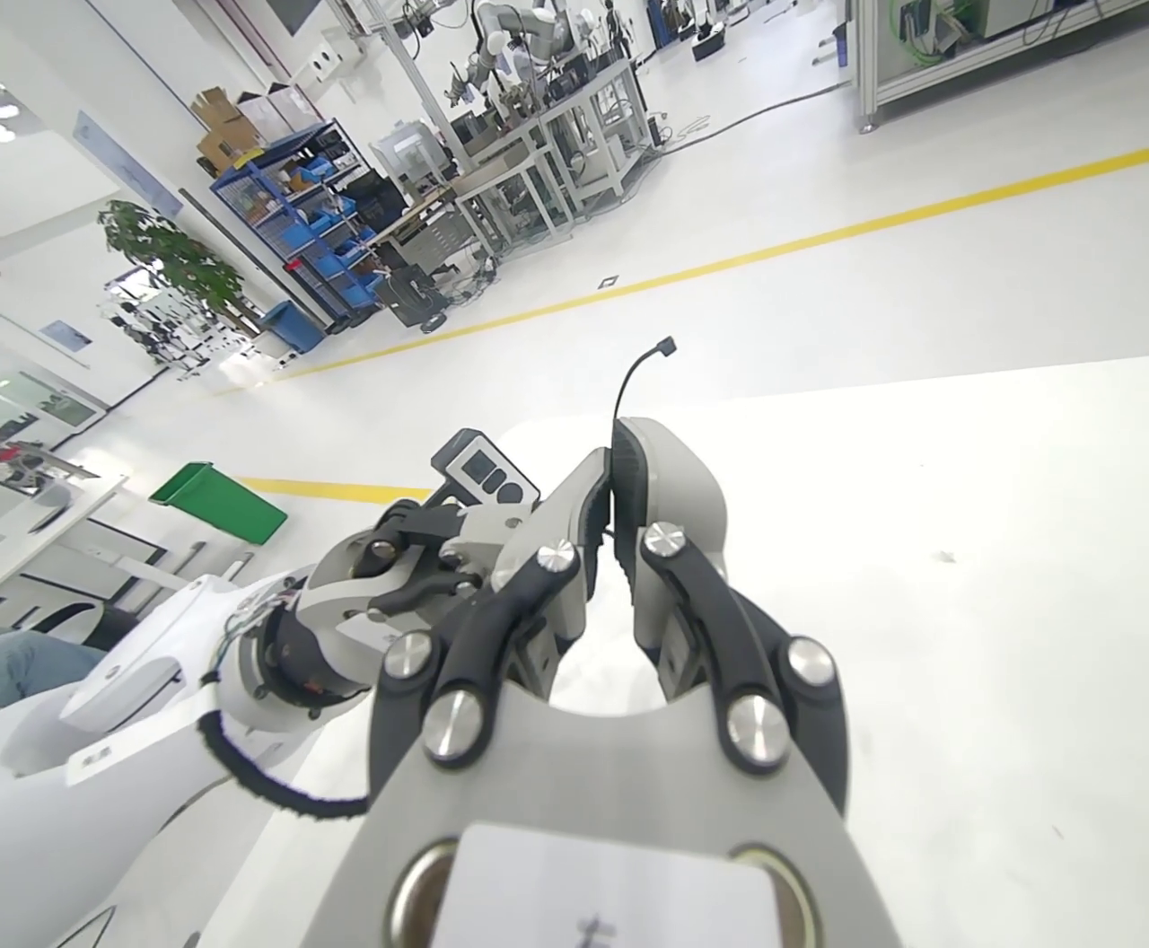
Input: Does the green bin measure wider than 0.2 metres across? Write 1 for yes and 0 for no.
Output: 1
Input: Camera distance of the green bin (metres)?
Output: Looks like 2.04 metres.
